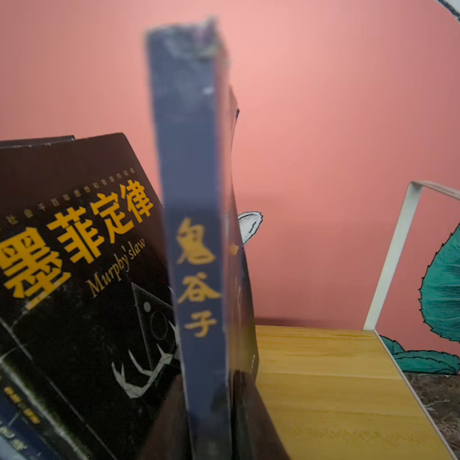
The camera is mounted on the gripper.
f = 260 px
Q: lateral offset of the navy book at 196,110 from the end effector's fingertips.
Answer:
left: 3 millimeters
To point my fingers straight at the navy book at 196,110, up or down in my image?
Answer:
up
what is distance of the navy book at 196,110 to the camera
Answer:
~46 millimeters
